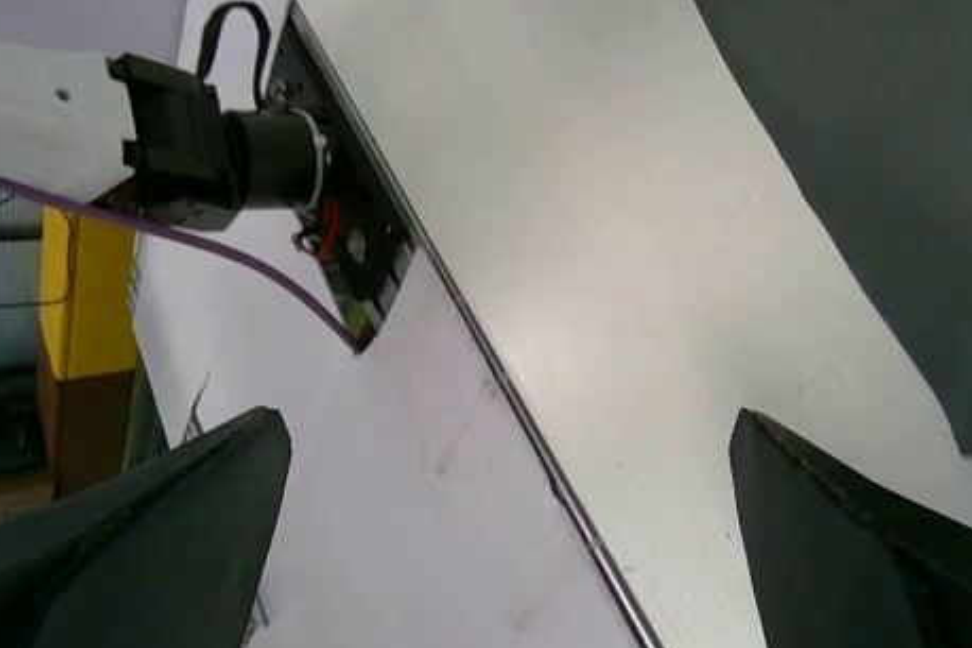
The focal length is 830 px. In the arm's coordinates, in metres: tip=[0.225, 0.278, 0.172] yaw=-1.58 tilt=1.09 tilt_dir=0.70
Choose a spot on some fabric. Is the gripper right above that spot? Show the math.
Fabric: pixel (970, 43)
Spot straight below the gripper: (926, 346)
Offset right in the picture ≈ 0.010 m
Offset up in the picture ≈ 0.083 m
Picture right, in the arm's axes = (cos(yaw), sin(yaw)) = (cos(-1.58), sin(-1.58)) = (-0.009, -1.000)
Picture up, in the arm's axes = (-sin(yaw), cos(yaw)) = (1.000, -0.009)
Move = offset right * picture right + offset up * picture up = 0.010 * (-0.009, -1.000) + 0.083 * (1.000, -0.009) = (0.083, -0.011) m
Goal = tip + move = (0.225, 0.278) + (0.083, -0.011) = (0.308, 0.267) m
Length of the move = sqrt(0.083^2 + (-0.011)^2) = 0.084 m
Lined up (within 0.02 m)? 0.084 >= 0.02, so no
